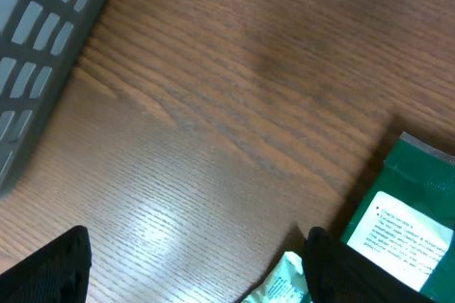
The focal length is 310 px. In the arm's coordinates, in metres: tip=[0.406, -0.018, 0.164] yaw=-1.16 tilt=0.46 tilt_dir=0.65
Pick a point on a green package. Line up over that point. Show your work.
Green package: pixel (424, 228)
Spot straight below the gripper: (217, 171)
Offset right in the image ≈ 0.141 m
Offset up in the image ≈ -0.029 m
Image right, in the arm's axes = (cos(yaw), sin(yaw)) = (cos(-1.16), sin(-1.16)) = (0.399, -0.917)
Image up, in the arm's axes = (-sin(yaw), cos(yaw)) = (0.917, 0.399)
Move = offset right * image right + offset up * image up = 0.141 * (0.399, -0.917) + (-0.029) * (0.917, 0.399) = (0.030, -0.141) m
Goal = tip + move = (0.406, -0.018) + (0.030, -0.141) = (0.436, -0.159) m
Length of the move = sqrt(0.030^2 + (-0.141)^2) = 0.144 m
Lined up before moving (within 0.02 m)? 0.144 >= 0.02, so no
